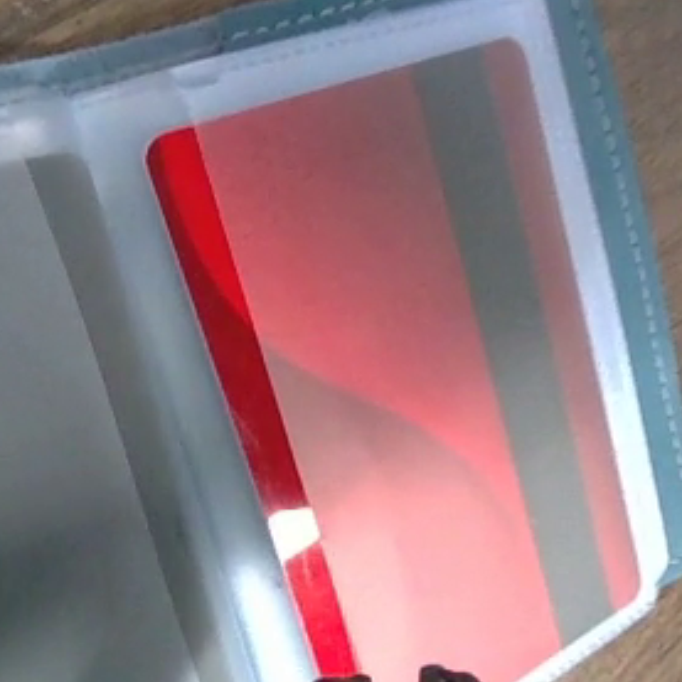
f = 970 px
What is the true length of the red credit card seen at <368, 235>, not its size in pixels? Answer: 8.5 cm end to end.
